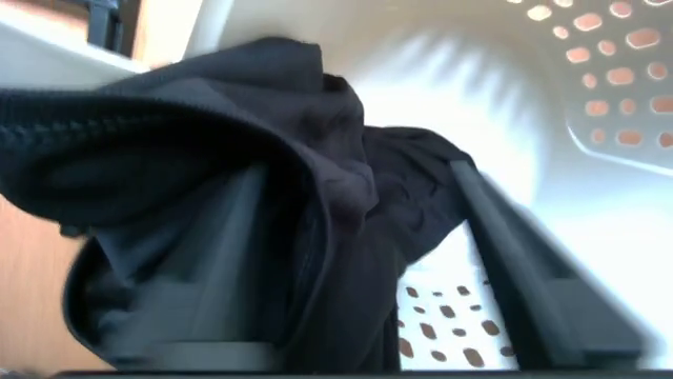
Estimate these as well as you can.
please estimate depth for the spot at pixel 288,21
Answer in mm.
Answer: Approximately 350 millimeters.
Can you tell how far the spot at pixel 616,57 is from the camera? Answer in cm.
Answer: Approximately 32 centimeters.
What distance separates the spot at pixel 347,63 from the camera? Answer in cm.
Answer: Approximately 41 centimeters.
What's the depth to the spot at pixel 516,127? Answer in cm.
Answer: Approximately 43 centimeters.
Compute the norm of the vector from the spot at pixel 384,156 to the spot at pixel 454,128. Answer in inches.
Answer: Approximately 4 inches.
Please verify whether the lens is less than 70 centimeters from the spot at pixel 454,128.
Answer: Yes.
